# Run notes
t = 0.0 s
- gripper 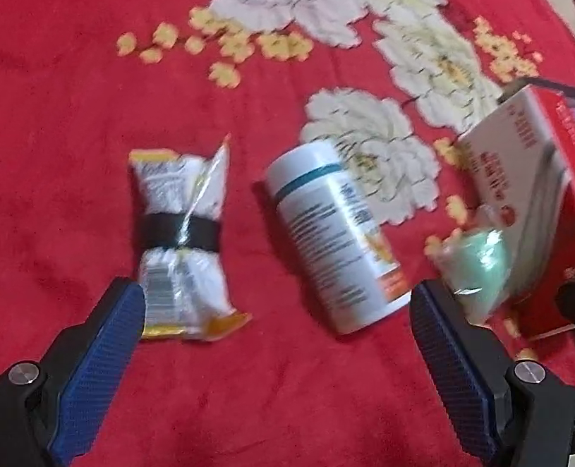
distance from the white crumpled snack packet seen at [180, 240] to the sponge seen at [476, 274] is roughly 189 mm
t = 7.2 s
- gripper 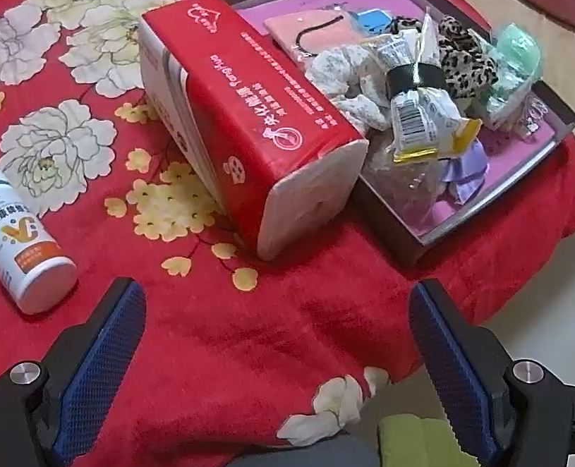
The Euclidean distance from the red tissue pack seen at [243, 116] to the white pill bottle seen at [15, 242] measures 167 mm.
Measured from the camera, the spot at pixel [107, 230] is 291 mm away.
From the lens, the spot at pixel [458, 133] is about 252 mm away.
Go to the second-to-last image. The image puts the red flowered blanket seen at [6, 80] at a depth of 231 mm.
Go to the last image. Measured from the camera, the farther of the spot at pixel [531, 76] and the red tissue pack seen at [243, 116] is the spot at pixel [531, 76].
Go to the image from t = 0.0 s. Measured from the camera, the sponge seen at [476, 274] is 271 mm away.
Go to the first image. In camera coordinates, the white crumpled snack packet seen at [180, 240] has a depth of 218 mm.
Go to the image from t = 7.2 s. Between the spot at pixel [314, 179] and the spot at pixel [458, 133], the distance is 98 mm.
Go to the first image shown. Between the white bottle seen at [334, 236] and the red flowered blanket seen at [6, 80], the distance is 233 mm.
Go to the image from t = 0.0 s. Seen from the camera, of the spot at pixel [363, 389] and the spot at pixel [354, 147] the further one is the spot at pixel [354, 147].
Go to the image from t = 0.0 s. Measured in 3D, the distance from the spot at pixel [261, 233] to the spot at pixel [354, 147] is 100 mm.
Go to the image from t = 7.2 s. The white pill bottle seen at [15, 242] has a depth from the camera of 241 mm.
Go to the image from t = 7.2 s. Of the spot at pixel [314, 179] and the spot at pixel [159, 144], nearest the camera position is the spot at pixel [314, 179].
